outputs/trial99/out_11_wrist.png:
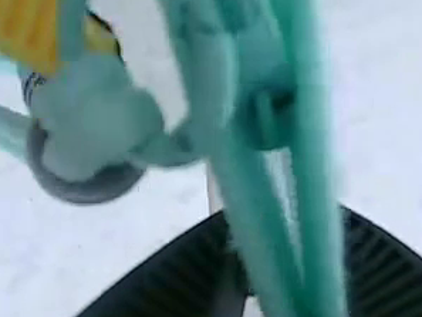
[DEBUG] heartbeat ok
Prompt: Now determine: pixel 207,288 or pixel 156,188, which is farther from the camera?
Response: pixel 156,188

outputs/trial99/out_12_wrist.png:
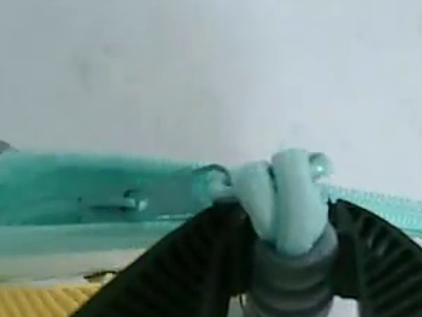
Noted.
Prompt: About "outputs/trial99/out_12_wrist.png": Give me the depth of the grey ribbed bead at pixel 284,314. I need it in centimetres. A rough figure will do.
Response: 12

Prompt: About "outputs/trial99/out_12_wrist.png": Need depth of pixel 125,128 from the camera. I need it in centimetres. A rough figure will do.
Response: 35

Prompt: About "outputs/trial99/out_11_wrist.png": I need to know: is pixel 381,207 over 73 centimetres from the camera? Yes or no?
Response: no

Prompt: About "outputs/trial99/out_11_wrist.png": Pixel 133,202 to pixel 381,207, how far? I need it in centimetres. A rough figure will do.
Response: 13

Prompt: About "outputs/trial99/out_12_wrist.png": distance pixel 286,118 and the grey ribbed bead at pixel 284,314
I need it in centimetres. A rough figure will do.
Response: 26

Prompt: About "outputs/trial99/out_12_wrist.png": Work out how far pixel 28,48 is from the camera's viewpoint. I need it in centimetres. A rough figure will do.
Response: 35

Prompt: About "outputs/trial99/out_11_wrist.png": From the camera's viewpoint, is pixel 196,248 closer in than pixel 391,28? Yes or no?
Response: yes

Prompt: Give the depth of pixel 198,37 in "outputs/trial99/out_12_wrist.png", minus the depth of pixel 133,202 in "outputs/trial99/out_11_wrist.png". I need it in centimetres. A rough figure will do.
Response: 9

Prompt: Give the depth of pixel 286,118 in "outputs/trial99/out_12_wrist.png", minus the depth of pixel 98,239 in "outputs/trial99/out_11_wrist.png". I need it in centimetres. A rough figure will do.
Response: 9

